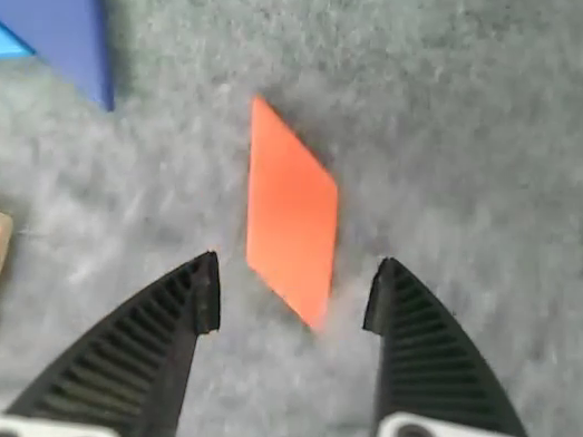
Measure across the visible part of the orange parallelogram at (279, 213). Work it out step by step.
True span ~ 2.7 cm
Edge pixels: (246, 212), (338, 215)
Apparent span = sqrt((338 - 246)**2 + (215 - 212)**2) = 92 px
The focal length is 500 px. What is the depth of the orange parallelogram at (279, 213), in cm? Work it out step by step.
Depth = focal length * true span / apparent span = 500 * 2.7 / 92 = 14.7 cm
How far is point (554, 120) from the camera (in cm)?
14.8
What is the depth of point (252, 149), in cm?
14.3
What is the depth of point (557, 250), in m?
0.158
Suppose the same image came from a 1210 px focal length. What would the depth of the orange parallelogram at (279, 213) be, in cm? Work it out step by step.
Depth = focal length * true span / apparent span = 1210 * 2.7 / 92 = 35.5 cm
